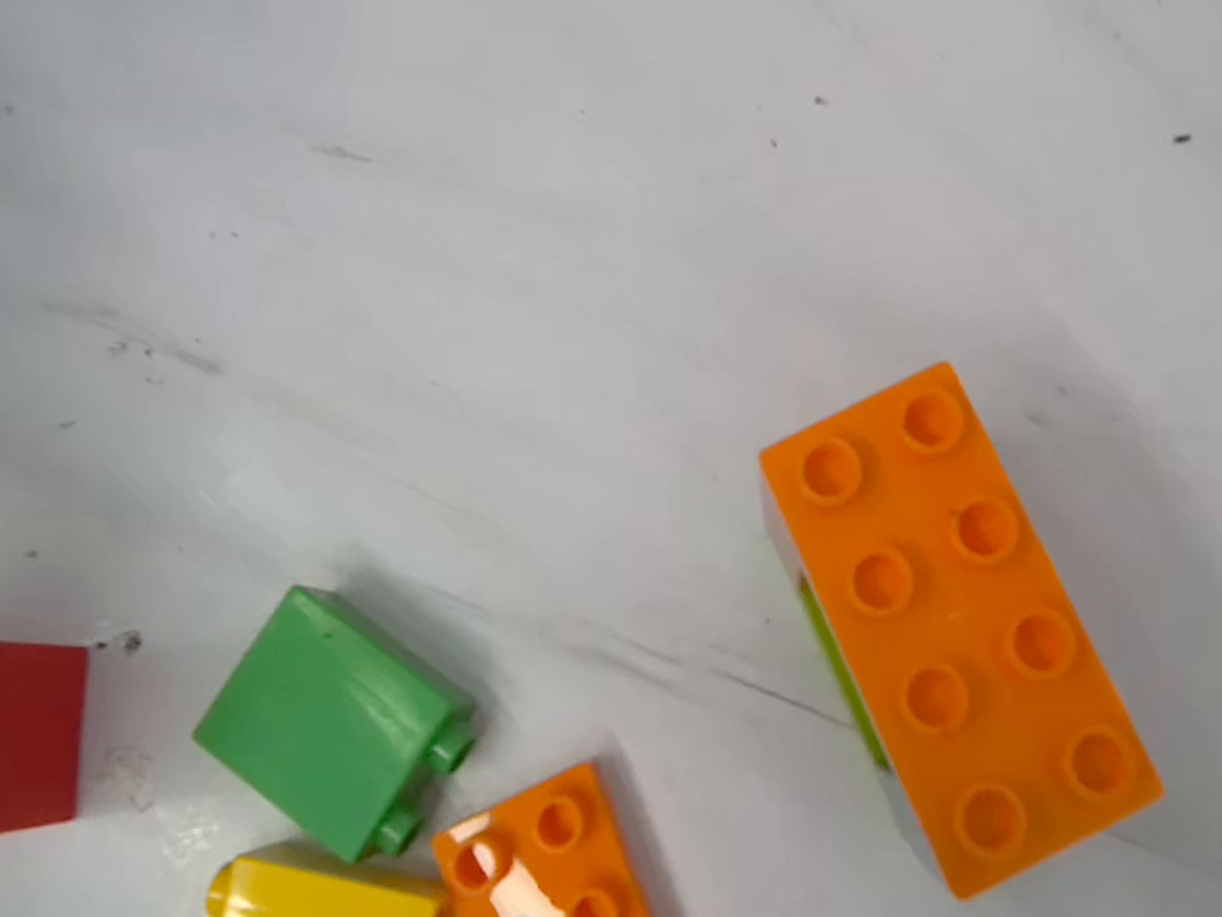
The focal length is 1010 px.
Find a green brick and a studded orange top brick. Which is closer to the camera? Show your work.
Green brick: pixel (333, 719), depth ≈ 18.2 cm
Studded orange top brick: pixel (1002, 725), depth ≈ 13.6 cm
Depths: 13.6 < 18.2
Closer: studded orange top brick
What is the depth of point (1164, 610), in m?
0.195
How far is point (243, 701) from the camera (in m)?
0.184
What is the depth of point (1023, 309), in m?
0.208
